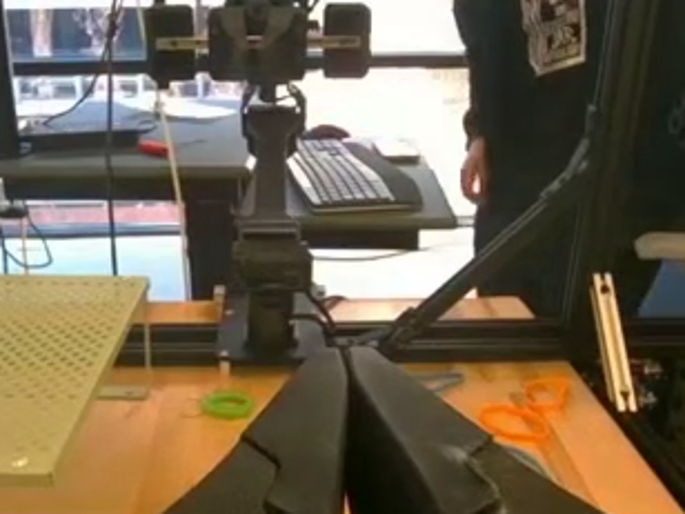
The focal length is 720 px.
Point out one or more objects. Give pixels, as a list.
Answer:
- person (512, 61)

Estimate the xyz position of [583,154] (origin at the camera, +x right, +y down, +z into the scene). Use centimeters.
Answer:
(25.2, -10.9, 79.0)

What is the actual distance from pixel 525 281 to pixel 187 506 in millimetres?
960

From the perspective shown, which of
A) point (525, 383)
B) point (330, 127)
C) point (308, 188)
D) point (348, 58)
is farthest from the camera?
point (330, 127)

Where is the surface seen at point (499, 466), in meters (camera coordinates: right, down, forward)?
(0.015, 0.020, 0.071)

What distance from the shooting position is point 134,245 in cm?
265.7

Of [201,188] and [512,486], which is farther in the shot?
[201,188]

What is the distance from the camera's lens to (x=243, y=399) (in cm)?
75.9

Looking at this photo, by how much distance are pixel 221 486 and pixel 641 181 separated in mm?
861

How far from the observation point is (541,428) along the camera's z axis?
745mm

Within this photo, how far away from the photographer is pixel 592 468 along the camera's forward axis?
690mm

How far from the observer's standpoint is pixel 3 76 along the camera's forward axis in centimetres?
108.1

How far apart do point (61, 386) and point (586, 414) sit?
1.734 feet

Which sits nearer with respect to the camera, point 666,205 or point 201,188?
point 666,205

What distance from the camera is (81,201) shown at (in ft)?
3.52

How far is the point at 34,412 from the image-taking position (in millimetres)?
488

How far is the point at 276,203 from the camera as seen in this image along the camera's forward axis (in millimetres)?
810

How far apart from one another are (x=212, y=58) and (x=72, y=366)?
0.27m
